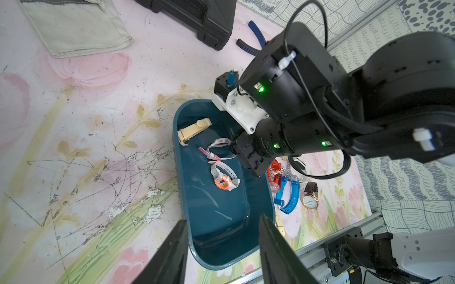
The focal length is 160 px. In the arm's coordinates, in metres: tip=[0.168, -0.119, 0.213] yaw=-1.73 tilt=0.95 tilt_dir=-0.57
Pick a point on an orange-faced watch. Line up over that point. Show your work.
Orange-faced watch: pixel (222, 183)
Where the gripper would land: (163, 213)
Gap right in the image ≈ 0.095 m
Gap up in the image ≈ 0.048 m
Image right, in the arm's axes = (cos(yaw), sin(yaw)) = (cos(-1.73), sin(-1.73)) = (-0.159, -0.987)
Image up, in the arm's axes = (-sin(yaw), cos(yaw)) = (0.987, -0.159)
Move = gap right * image right + gap up * image up = 0.095 * (-0.159, -0.987) + 0.048 * (0.987, -0.159) = (0.032, -0.101) m
New position = tip + move = (0.168, -0.119) + (0.032, -0.101) = (0.200, -0.220) m
Length of the move = sqrt(0.032^2 + (-0.101)^2) = 0.106 m
Lined up already (within 0.02 m)? 0.106 >= 0.02, so no
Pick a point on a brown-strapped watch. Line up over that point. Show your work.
Brown-strapped watch: pixel (310, 200)
Where the gripper would land: (163, 213)
Gap right in the image ≈ 0.353 m
Gap up in the image ≈ 0.020 m
Image right, in the arm's axes = (cos(yaw), sin(yaw)) = (cos(-1.73), sin(-1.73)) = (-0.159, -0.987)
Image up, in the arm's axes = (-sin(yaw), cos(yaw)) = (0.987, -0.159)
Move = gap right * image right + gap up * image up = 0.353 * (-0.159, -0.987) + 0.020 * (0.987, -0.159) = (-0.036, -0.352) m
New position = tip + move = (0.168, -0.119) + (-0.036, -0.352) = (0.132, -0.471) m
Length of the move = sqrt((-0.036)^2 + (-0.352)^2) = 0.354 m
Lined up already (within 0.02 m)? 0.354 >= 0.02, so no
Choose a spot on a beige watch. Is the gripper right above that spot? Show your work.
Beige watch: pixel (194, 128)
Where the gripper would land: (163, 213)
Gap right in the image ≈ 0.029 m
Gap up in the image ≈ 0.130 m
Image right, in the arm's axes = (cos(yaw), sin(yaw)) = (cos(-1.73), sin(-1.73)) = (-0.159, -0.987)
Image up, in the arm's axes = (-sin(yaw), cos(yaw)) = (0.987, -0.159)
Move = gap right * image right + gap up * image up = 0.029 * (-0.159, -0.987) + 0.130 * (0.987, -0.159) = (0.124, -0.049) m
New position = tip + move = (0.168, -0.119) + (0.124, -0.049) = (0.292, -0.168) m
Length of the move = sqrt(0.124^2 + (-0.049)^2) = 0.133 m
Lined up (within 0.02 m)? 0.133 >= 0.02, so no
